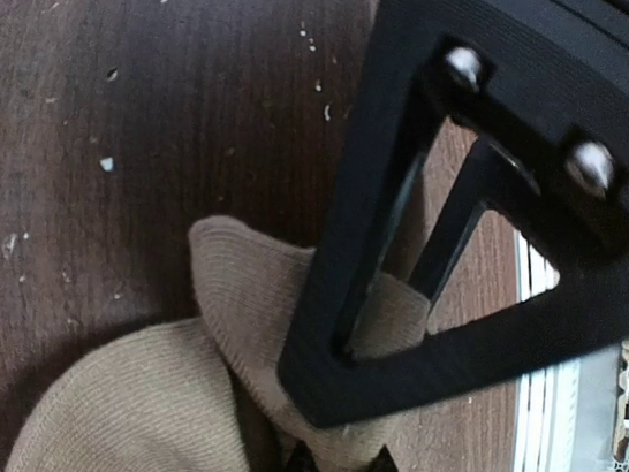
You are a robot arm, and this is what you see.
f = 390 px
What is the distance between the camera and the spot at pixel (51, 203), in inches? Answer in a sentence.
The estimated depth of the spot at pixel (51, 203) from the camera is 2.7 in.
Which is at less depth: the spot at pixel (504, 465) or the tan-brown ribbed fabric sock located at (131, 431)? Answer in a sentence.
Of the spot at pixel (504, 465) and the tan-brown ribbed fabric sock located at (131, 431), the one in front from the camera's view is the tan-brown ribbed fabric sock located at (131, 431).
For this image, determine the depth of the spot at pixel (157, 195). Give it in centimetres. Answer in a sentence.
The depth of the spot at pixel (157, 195) is 8.5 cm.
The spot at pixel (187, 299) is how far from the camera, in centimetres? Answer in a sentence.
The spot at pixel (187, 299) sits 8.6 cm from the camera.
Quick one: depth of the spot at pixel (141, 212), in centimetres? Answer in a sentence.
Looking through the camera, the spot at pixel (141, 212) is about 8.2 cm away.
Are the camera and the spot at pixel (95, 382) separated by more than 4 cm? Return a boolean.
true
